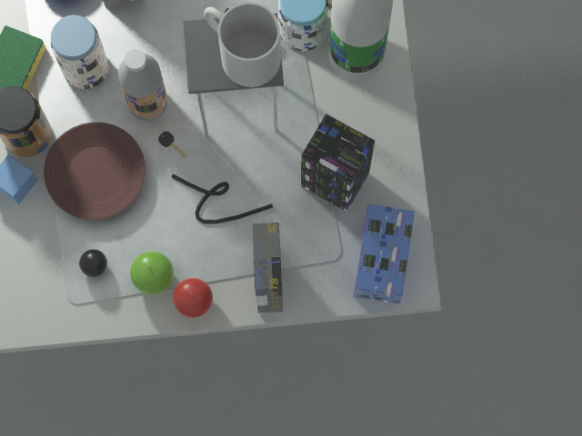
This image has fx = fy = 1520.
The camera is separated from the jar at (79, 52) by 2.26 m.
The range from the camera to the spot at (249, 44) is 2.15 m.
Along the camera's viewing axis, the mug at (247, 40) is 2.15 m out.
